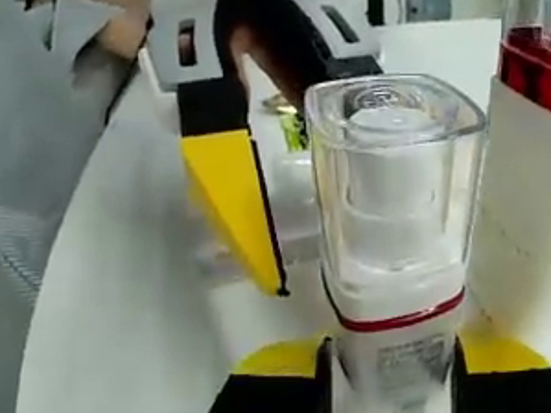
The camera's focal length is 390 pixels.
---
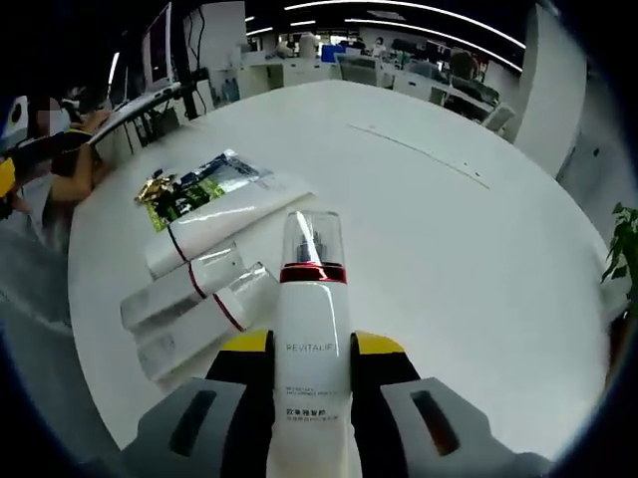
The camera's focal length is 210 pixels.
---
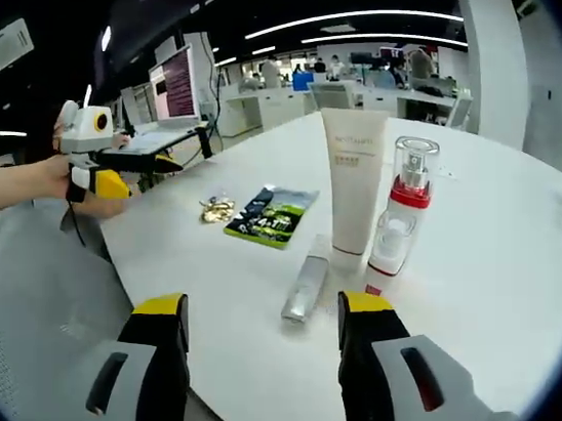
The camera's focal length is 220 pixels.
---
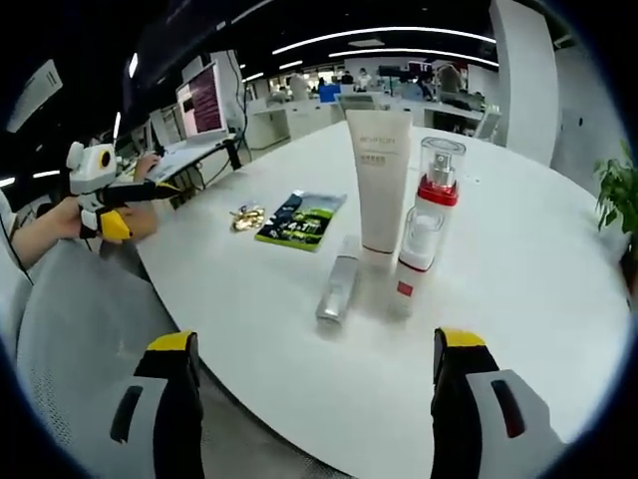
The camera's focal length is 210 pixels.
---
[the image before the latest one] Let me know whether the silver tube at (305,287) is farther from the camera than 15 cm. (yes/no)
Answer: yes
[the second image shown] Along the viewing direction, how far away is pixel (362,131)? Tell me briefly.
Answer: Roughly 35.5 cm from the viewpoint.
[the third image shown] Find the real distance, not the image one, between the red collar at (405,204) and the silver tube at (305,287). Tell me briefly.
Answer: 12.8 cm or so.
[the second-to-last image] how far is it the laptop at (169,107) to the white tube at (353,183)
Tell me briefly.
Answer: Approximately 70.4 cm.
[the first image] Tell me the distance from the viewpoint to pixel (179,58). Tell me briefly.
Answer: The camera is 13.0 cm from pixel (179,58).
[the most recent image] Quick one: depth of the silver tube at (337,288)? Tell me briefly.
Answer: I'd estimate 21.7 cm.
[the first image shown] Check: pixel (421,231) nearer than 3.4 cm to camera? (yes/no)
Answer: no
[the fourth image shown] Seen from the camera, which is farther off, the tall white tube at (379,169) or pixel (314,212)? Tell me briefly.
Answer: Pixel (314,212) is further.
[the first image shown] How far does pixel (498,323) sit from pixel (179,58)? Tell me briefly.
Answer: ~13.3 cm
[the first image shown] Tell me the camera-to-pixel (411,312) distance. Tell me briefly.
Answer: Roughly 7.1 cm from the viewpoint.
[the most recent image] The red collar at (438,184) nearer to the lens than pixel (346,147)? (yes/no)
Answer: yes
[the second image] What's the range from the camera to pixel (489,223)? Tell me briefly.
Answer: Close to 21.1 cm.
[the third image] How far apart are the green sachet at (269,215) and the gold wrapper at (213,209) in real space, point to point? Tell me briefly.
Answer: Estimated: 11.9 cm.
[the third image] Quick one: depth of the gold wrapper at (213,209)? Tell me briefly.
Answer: It's roughly 41.6 cm from the lens.
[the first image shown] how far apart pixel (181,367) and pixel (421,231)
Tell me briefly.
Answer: Best guess: 14.4 cm.
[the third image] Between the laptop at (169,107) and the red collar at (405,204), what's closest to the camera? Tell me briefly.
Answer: Pretty sure it's the red collar.
